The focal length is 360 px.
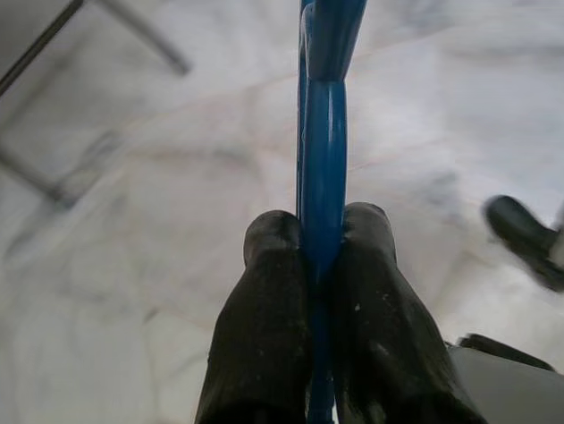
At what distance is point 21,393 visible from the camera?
2.613 feet

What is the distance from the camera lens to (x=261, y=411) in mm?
70

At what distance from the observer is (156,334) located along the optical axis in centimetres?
71.9

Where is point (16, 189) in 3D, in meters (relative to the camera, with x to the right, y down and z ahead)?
(-0.642, -0.055, 0.857)

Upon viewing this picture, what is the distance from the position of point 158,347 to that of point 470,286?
23.63 inches

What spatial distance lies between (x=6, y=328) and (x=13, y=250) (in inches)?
7.06

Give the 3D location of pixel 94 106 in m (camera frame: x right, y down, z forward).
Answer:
(-0.450, -0.252, 0.853)

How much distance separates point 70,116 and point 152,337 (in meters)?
0.564

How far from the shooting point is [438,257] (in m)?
0.629

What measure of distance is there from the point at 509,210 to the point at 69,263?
0.912 m

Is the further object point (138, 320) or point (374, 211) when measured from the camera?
point (138, 320)

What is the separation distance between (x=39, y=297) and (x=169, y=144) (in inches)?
18.16

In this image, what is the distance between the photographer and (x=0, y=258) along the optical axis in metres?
0.842

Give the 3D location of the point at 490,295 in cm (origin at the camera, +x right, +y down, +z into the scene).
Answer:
(35.5, 14.3, 60.1)

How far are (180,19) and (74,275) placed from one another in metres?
0.649

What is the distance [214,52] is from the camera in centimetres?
82.2

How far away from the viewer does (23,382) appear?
0.798 meters

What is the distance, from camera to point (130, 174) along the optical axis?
81.0 centimetres

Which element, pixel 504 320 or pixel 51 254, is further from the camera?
pixel 51 254

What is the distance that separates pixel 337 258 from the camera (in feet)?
0.255

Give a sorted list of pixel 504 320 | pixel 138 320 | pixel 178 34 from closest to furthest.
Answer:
pixel 504 320 < pixel 138 320 < pixel 178 34

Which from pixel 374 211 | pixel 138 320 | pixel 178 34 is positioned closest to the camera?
pixel 374 211

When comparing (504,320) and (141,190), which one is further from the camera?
(141,190)
